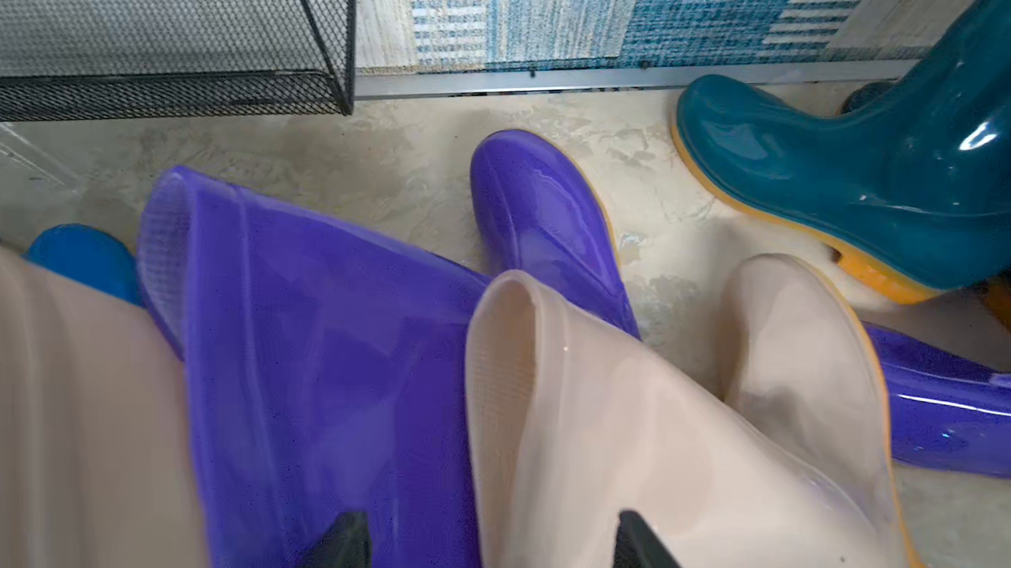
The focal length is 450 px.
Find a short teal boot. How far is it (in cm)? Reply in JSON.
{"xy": [939, 181], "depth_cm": 28.4}
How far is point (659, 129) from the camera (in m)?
0.403
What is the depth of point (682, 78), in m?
0.441
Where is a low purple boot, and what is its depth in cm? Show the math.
Position in the image: (541, 218)
Edge pixels: (491, 255), (608, 223)
Apparent size = √((608 − 491)² + (255 − 223)²) = 121 px
Actual size ≈ 8.0 cm
Distance = focal length × actual size / apparent size = 450 × 8.0 / 121 = 29.8 cm
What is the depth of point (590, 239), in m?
0.288
